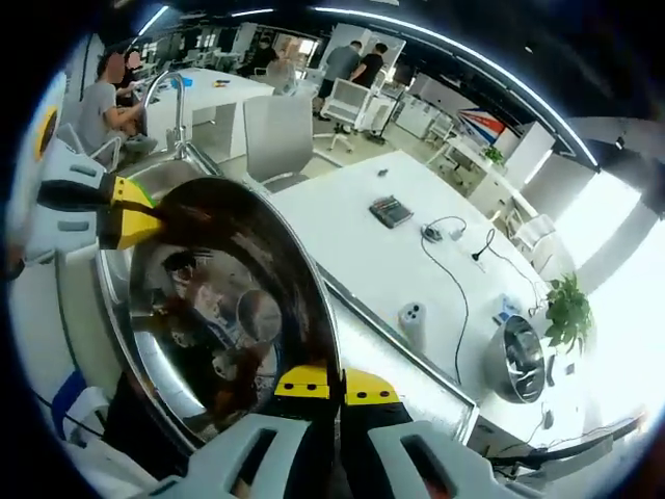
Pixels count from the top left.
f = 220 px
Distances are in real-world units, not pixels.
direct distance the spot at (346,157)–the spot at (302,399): 2891mm.
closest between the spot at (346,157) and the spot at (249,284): The spot at (249,284).
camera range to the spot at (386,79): 2860mm.
